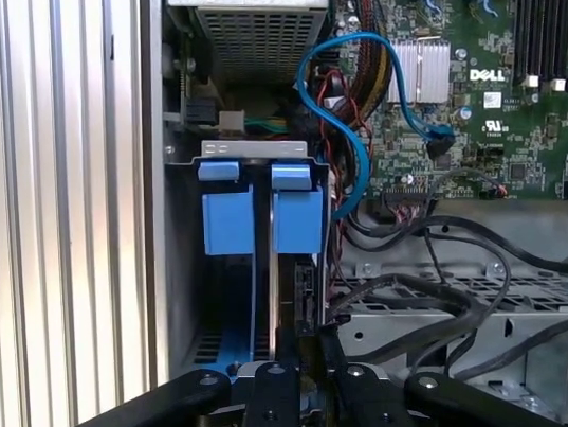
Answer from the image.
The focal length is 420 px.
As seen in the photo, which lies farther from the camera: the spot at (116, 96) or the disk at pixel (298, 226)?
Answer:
the spot at (116, 96)
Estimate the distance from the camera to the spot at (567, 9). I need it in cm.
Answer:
30.8 cm
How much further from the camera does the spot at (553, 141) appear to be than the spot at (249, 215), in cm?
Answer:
14.5 cm
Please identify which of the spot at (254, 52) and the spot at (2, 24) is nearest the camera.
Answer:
the spot at (254, 52)
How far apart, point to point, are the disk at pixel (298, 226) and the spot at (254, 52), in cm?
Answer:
9.9 cm
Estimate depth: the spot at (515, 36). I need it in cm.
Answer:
30.9 cm
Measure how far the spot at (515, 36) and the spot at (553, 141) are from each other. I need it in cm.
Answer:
8.4 cm
